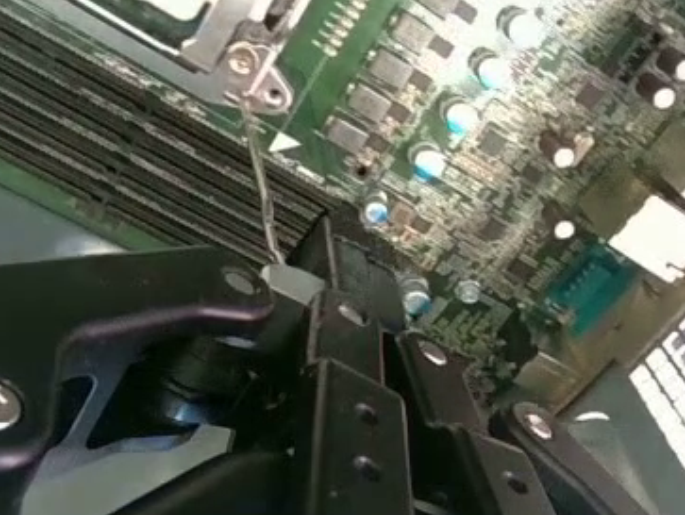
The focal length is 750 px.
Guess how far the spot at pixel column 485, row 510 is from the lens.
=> Close to 8.9 cm.
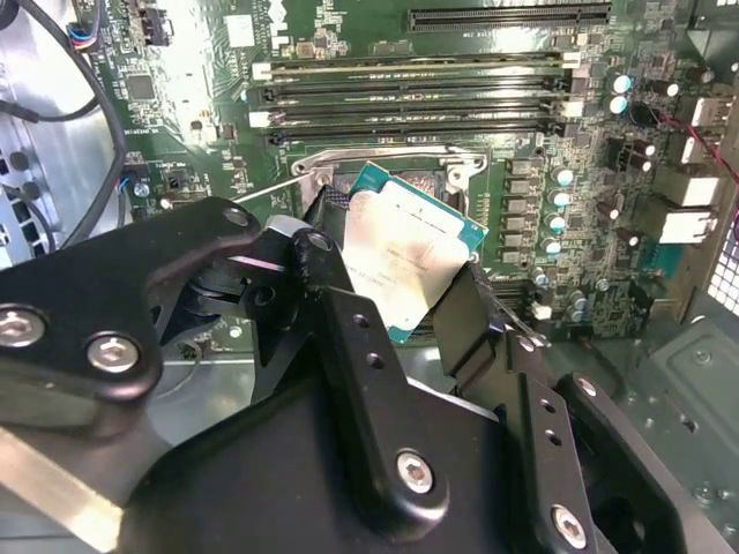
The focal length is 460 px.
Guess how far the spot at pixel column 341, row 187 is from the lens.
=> Close to 24.5 cm.
